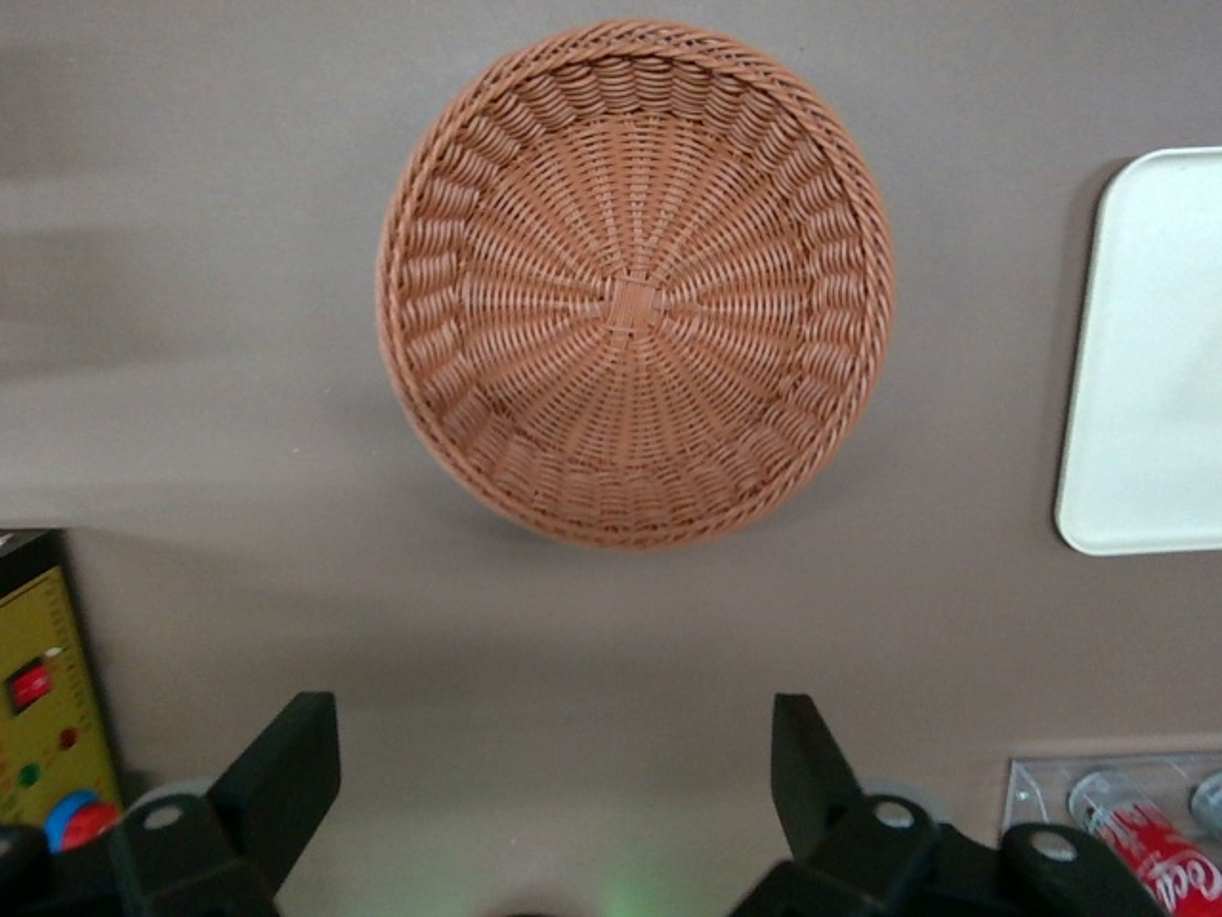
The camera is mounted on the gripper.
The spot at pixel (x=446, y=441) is 2.1 in above the tabletop.
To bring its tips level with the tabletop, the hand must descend 13.3 in.
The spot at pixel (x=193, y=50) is 0.0 in above the tabletop.
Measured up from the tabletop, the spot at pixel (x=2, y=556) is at 2.0 in.
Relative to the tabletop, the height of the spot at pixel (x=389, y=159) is 0.0 in.
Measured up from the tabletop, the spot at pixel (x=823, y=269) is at 0.9 in.
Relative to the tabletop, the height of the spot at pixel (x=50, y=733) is 2.2 in.
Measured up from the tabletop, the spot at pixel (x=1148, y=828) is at 2.6 in.
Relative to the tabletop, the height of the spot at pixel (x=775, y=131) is 1.4 in.
